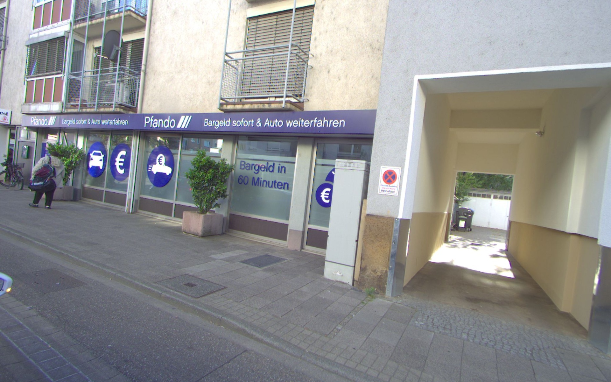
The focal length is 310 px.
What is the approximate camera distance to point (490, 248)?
1297 centimetres

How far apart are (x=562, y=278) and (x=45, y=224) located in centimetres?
1022

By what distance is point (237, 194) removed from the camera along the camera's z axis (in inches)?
322

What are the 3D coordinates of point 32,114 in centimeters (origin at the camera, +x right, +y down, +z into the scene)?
(-1025, -306, 1175)

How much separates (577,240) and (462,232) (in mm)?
15556

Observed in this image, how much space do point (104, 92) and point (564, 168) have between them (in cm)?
1187

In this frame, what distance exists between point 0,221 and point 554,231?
1144 cm

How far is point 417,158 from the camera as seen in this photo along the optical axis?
4687 mm

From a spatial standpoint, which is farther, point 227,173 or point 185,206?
point 185,206

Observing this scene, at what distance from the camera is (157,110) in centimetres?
931

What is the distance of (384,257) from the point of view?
4.59 meters

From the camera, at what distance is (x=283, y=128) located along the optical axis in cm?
664

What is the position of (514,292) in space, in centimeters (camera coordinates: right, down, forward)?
(384, 165, 581)

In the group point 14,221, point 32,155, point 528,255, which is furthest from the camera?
point 32,155

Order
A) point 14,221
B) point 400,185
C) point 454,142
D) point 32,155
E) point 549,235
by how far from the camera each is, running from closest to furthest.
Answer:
point 400,185 < point 549,235 < point 14,221 < point 454,142 < point 32,155

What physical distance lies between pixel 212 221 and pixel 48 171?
5060 mm

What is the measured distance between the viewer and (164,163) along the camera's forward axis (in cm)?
927

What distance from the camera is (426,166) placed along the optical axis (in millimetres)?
5958

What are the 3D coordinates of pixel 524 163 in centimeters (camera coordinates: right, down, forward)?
(733, -117, 1057)

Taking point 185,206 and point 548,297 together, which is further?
point 185,206

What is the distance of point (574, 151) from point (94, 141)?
1369cm

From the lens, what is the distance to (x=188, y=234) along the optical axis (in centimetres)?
731

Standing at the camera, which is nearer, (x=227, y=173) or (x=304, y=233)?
(x=304, y=233)
